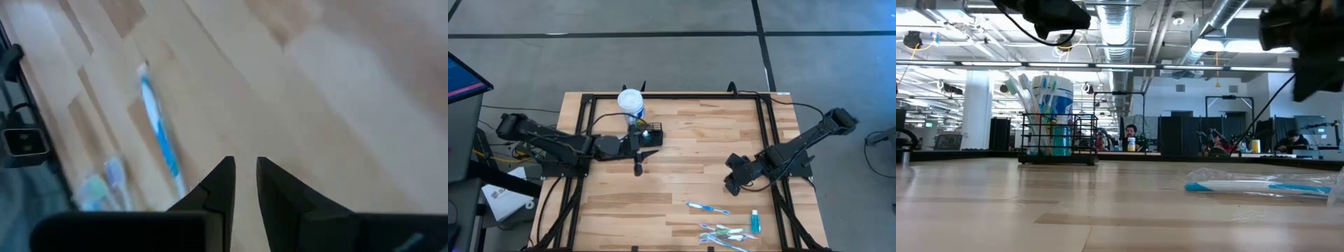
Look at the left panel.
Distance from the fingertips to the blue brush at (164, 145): 15.4 cm.
